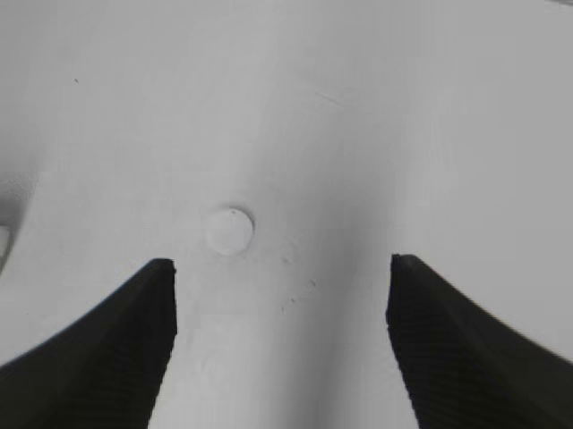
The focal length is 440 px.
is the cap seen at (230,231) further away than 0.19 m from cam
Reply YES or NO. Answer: YES.
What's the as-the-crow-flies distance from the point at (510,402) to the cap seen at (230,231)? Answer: 0.309 m.
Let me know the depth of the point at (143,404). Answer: 0.097 m.
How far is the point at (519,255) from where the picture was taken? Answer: 0.372 m.
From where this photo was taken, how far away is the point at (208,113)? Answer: 0.380 m.
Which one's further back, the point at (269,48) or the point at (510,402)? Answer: The point at (269,48).
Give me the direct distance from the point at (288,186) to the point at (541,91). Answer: 0.247 m.
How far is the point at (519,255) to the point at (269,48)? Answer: 0.280 m.
